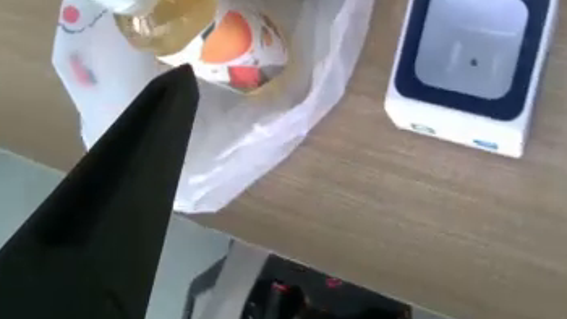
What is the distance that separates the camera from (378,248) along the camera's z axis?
1.269 ft

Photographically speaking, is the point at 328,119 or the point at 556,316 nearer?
the point at 556,316

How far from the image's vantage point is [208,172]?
14.61 inches

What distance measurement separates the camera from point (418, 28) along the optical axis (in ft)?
1.078

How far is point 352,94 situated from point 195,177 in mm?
133

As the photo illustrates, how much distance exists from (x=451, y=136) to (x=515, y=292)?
112 mm

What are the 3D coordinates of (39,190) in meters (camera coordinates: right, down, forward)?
(-0.612, 0.073, 1.461)

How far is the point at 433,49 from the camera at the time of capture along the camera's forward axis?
0.326 meters

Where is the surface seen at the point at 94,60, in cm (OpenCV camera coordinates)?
(-13.3, -7.1, 39.5)

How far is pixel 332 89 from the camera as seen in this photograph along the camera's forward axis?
14.38 inches

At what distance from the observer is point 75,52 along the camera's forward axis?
0.385 metres

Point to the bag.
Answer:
(313, 76)

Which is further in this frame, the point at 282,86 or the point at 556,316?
the point at 282,86

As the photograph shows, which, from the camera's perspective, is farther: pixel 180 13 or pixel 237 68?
pixel 237 68

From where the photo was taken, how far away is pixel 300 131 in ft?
1.212

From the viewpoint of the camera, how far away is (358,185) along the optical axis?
0.398 m

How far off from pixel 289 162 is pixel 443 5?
0.564 feet

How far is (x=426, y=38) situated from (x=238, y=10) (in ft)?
0.414
